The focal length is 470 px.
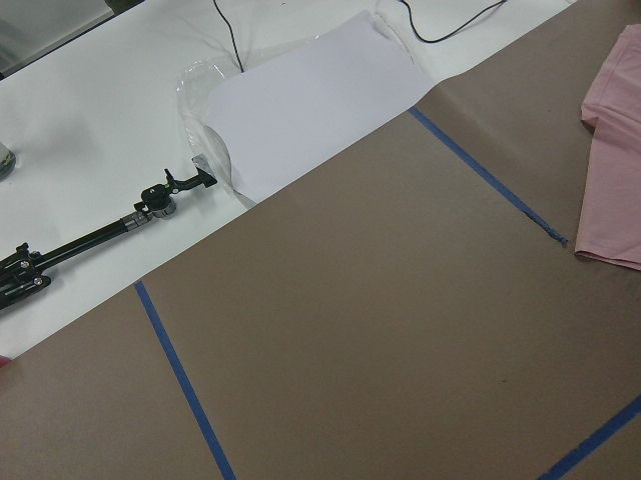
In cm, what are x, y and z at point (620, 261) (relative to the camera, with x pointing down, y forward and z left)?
(1.9, 46.5, -30.0)

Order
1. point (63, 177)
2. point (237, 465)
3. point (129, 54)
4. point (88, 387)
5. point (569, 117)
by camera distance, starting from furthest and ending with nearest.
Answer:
point (129, 54) → point (63, 177) → point (569, 117) → point (88, 387) → point (237, 465)

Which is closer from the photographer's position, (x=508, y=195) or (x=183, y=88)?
(x=508, y=195)

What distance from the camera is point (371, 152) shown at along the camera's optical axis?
0.58m

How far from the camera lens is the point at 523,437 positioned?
40.9 cm

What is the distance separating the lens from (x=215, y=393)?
1.554ft

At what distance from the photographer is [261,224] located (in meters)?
0.56

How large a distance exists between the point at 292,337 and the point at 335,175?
206 millimetres

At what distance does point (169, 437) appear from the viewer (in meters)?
0.46

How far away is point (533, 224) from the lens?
49.9cm

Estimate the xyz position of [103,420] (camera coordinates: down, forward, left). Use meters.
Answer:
(0.184, 0.480, 0.224)

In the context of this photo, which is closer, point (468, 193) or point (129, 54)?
point (468, 193)

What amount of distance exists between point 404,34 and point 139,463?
0.76m

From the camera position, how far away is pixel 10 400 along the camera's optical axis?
507 mm

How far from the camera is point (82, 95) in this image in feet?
2.88

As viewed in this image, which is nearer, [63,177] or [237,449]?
[237,449]

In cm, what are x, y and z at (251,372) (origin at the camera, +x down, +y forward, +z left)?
(13.3, 47.7, 7.1)

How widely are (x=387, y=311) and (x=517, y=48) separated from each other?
406mm

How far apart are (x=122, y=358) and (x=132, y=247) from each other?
23.1cm

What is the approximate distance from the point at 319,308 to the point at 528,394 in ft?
0.70

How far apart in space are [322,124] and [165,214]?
279 mm

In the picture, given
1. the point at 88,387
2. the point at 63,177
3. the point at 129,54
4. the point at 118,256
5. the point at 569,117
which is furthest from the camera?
the point at 129,54

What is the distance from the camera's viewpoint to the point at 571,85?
57.7cm
